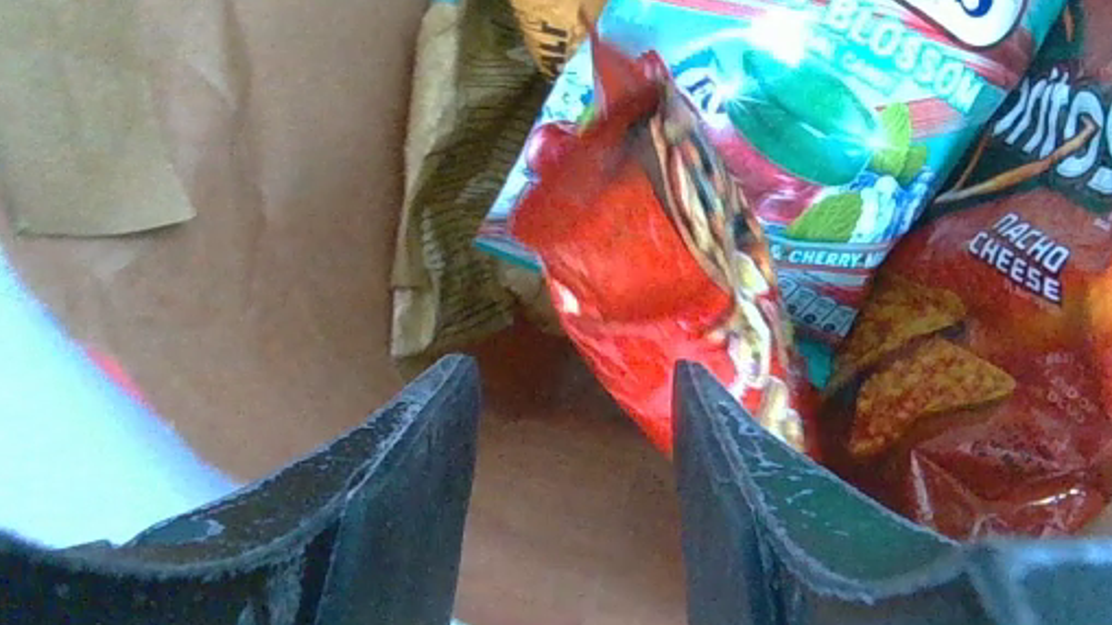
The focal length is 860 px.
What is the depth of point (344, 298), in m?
0.262
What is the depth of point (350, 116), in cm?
26.4
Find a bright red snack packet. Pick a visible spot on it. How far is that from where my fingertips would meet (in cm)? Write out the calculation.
Where the fingertips would meet: at (616, 382), depth ≈ 14.9 cm
Bright red snack packet: at (647, 241), depth ≈ 19.8 cm
Ahead = object depth − fingertip depth = 19.8 − 14.9 = 4.9 cm
Right of the fingertips ≈ 0.8 cm
Down from the fingertips ≈ -2.6 cm
Distance = √(ahead² + right² + down²) = √(4.9² + 0.8² + (-2.6)²) = 5.6 cm
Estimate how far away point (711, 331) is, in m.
0.187
